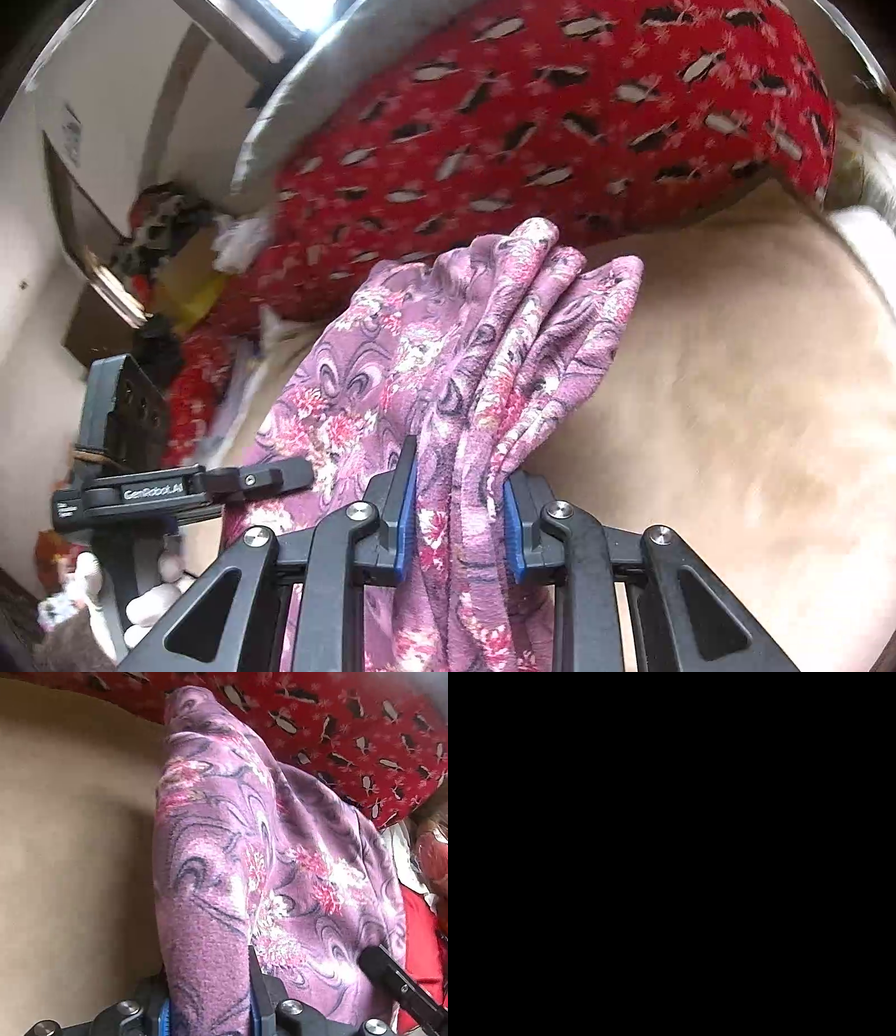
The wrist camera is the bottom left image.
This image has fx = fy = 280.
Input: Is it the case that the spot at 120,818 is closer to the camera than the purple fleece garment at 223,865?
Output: no
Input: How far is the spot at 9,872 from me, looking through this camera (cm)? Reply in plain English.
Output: The spot at 9,872 sits 16.0 cm from the camera.
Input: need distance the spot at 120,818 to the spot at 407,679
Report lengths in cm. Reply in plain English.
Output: The segment joining the spot at 120,818 and the spot at 407,679 has a length of 40.6 cm.
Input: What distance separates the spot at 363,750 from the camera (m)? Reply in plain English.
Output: From where the picture was taken, the spot at 363,750 is about 0.378 m away.
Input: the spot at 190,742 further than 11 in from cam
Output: no
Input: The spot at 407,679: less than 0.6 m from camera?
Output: yes
